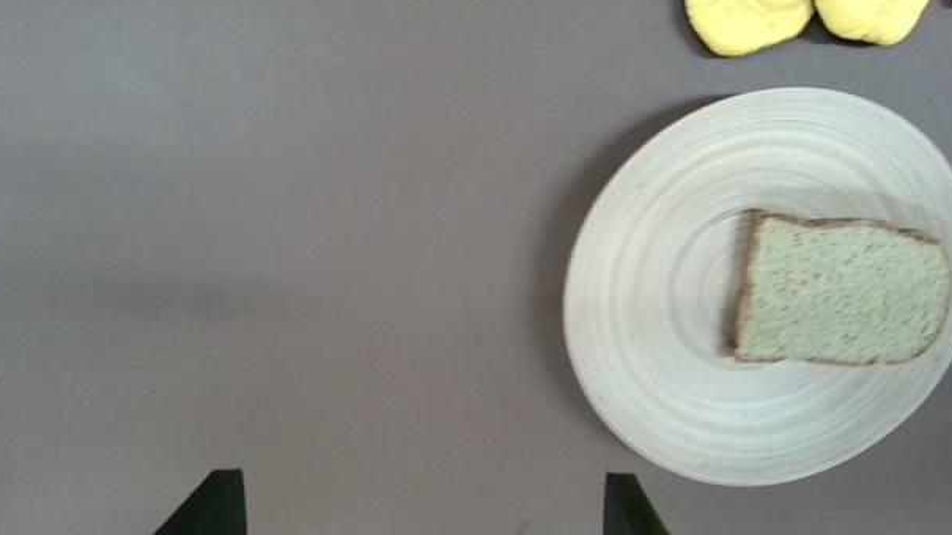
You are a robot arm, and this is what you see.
For a student exercise: find the displacement, in the gripper frame, from the fingertips to the round pale grooved plate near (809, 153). In meters, please. Roughly is fine. Reply in plain English.

Shift 0.26 meters right, 0.13 meters up and 0.28 meters forward.

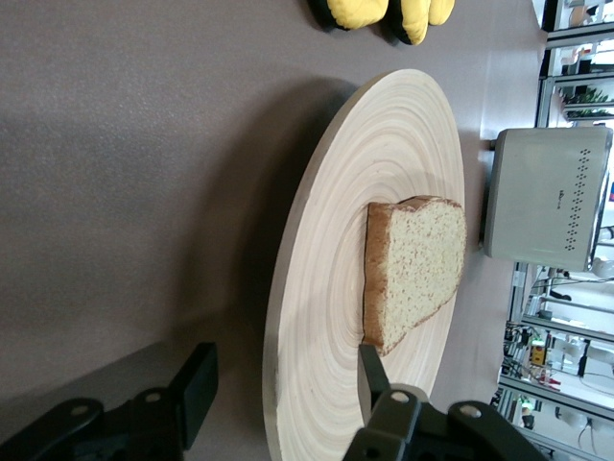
For a student exercise: find the displacement, in the gripper frame, from the fingertips to the round pale grooved plate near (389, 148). In meters, please. Roughly is fine. Reply in plain English.

Shift 0.06 meters right, 0.11 meters up and 0.10 meters forward.

